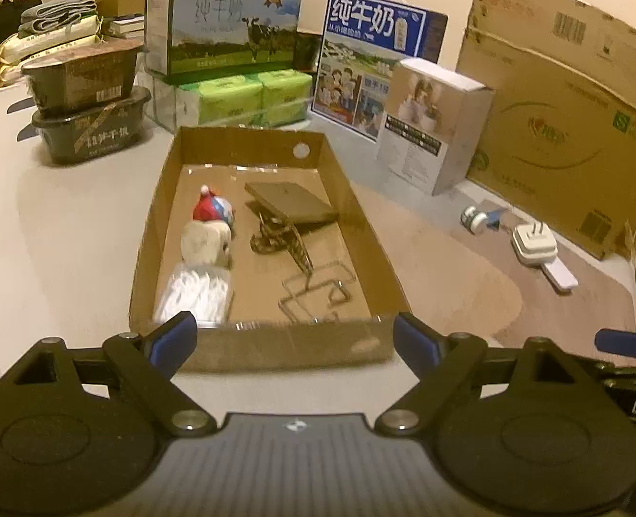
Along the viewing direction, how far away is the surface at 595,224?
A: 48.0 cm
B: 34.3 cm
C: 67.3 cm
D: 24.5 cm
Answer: A
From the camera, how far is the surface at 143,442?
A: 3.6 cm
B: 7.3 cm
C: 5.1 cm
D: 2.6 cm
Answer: C
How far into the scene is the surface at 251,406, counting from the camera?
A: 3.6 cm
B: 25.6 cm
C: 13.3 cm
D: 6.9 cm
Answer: B
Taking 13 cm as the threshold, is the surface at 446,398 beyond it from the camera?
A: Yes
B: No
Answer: B
